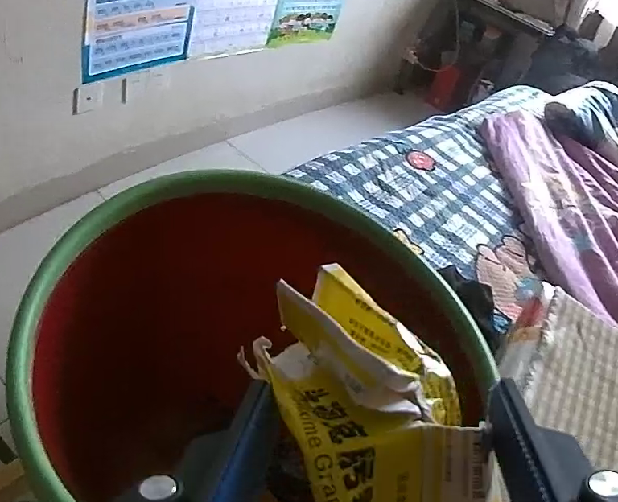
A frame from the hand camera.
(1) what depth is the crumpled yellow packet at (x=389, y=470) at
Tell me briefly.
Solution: About 9.5 cm.
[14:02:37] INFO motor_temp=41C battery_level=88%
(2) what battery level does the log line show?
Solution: 88%
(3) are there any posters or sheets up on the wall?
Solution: yes, a few
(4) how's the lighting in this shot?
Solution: dim indoor light, brighter at the top right
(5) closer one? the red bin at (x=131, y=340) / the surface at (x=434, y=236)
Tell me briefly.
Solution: The red bin at (x=131, y=340), I think.
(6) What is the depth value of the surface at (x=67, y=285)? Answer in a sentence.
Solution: I'd estimate 22.8 cm.
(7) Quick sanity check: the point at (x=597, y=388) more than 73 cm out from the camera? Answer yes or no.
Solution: no
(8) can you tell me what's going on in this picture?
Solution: a gripper is holding a crumpled yellow package over a big round bin with a red inside and green rim, next to a bed with checked bedding.
